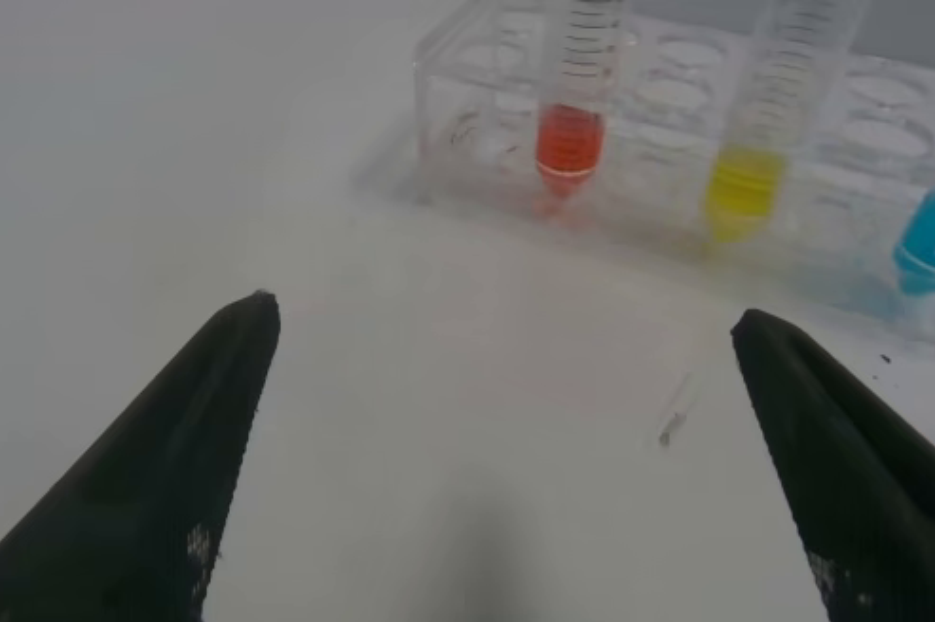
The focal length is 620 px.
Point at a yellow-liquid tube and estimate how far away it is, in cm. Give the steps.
Location: (751, 169)
Opposite edges: (728, 241), (756, 148)
Size in the image = √((756 - 728)² + (241 - 148)²) = 97 px
Actual size ≈ 3.7 cm
Depth = focal length × actual size / size in the image = 620 × 3.7 / 97 = 23.6 cm
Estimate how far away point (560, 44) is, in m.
0.225
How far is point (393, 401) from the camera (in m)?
0.227
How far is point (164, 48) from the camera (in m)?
0.413
